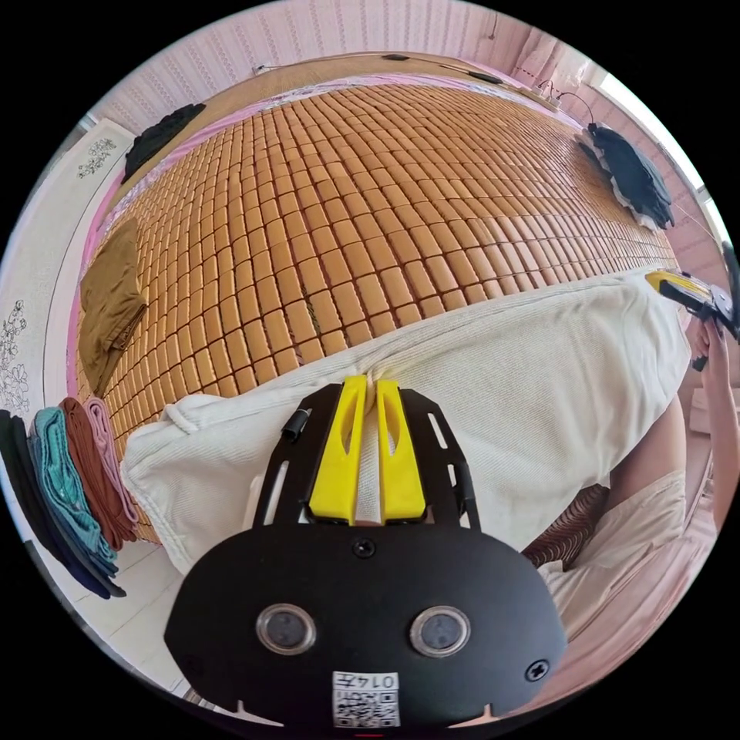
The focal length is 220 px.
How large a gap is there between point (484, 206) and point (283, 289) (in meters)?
0.250

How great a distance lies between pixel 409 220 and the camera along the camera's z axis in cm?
18.8

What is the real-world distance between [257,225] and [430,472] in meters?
0.283

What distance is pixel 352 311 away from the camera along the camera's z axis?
0.181 m

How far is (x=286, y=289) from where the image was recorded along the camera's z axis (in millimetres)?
184

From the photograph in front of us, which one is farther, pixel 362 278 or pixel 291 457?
pixel 362 278

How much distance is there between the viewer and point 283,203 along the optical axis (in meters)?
0.191

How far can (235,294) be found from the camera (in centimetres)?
18.7

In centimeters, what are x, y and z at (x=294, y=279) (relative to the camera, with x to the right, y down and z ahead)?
(-7.3, -9.2, 18.4)

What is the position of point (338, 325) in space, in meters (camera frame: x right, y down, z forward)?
(-0.028, -0.044, 0.181)

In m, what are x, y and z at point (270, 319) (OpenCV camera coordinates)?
(-0.093, -0.053, 0.182)

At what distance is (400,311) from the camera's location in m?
0.181

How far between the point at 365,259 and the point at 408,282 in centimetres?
4.6

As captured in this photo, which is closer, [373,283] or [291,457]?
[291,457]

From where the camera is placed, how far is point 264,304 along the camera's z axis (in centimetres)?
18.3

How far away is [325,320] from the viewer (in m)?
0.181

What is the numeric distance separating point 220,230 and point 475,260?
29.9 cm

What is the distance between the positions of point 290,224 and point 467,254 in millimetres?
188

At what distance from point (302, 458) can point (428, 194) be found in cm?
28.2

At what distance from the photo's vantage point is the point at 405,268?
184mm
